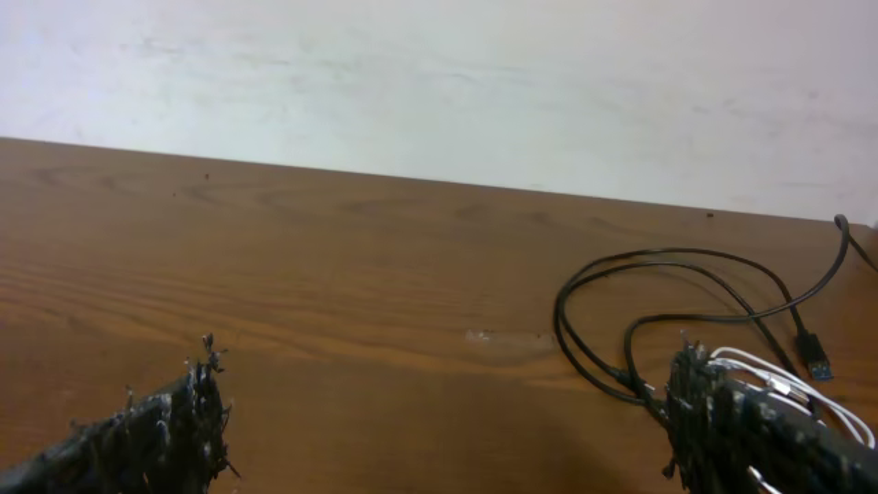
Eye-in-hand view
What is the current distance between the fingertips and the dark USB plug at (812, 354)? Roughly is fine. Don't use digits. -> forty centimetres
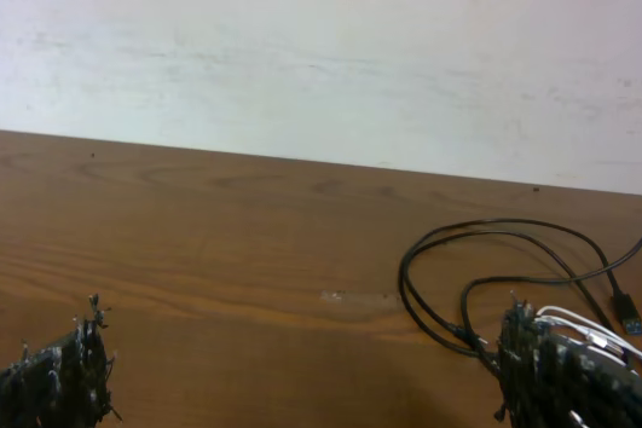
What is the current distance between the fingertips and the dark USB plug at (626, 312)? Roughly is fine. Don't use digits. -> forty centimetres
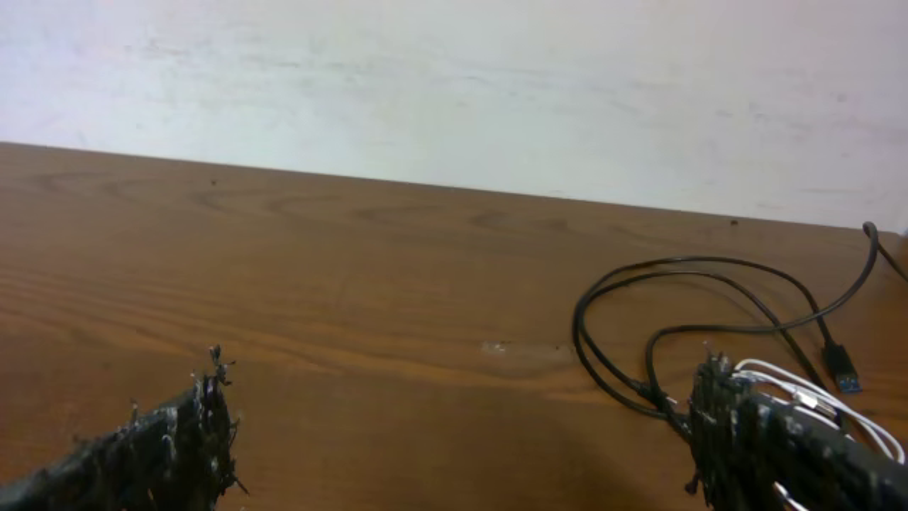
What is the current distance between the fingertips and the dark USB plug? Roughly is fine. Don't use digits. -> forty-one centimetres
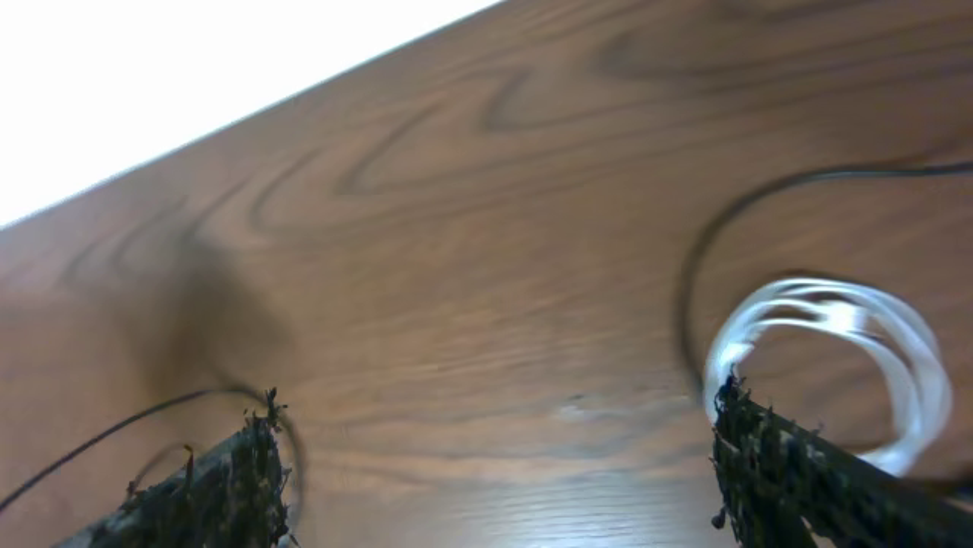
What is the current distance between the fingertips and the white coil? Roughly is fine. Don't use digits. -> twenty-six centimetres
